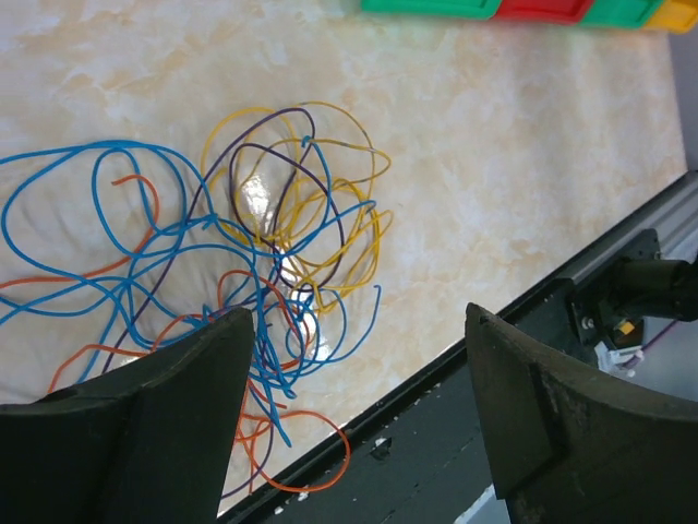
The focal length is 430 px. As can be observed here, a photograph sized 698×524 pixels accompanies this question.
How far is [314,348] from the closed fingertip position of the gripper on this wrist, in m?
0.142

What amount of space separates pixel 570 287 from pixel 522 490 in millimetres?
388

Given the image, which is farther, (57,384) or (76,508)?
(57,384)

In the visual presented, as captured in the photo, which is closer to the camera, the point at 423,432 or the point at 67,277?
the point at 67,277

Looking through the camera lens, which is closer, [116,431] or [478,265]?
[116,431]

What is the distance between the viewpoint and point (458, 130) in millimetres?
349

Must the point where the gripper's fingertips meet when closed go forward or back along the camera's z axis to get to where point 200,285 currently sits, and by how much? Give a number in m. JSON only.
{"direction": "forward", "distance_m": 0.093}

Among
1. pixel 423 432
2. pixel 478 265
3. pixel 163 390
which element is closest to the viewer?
pixel 163 390

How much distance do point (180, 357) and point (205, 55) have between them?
0.205 metres

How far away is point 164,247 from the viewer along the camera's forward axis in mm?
232

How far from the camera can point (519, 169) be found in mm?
393

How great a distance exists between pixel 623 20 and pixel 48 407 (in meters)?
0.544

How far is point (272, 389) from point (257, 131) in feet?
0.523

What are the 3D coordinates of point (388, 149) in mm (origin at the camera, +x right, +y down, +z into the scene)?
(25, -83, 311)

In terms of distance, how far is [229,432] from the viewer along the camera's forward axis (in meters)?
0.122

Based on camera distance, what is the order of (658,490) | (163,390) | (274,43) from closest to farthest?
(658,490) < (163,390) < (274,43)

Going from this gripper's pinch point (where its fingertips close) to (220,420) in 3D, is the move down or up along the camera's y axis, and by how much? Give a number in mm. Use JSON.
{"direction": "down", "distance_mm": 24}

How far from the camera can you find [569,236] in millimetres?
441

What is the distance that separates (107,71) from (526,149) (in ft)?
1.114

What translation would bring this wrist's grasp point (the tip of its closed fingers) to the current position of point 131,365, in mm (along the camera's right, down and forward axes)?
(-51, 4, -55)

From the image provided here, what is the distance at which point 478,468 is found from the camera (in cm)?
36.3

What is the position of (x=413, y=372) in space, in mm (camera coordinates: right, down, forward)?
(46, 86, 331)

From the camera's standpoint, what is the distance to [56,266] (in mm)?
206

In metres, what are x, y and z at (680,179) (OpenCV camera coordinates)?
(0.464, -0.118, 0.601)

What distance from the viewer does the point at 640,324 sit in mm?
491

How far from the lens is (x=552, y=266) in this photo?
1.396ft

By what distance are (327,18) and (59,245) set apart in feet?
0.698
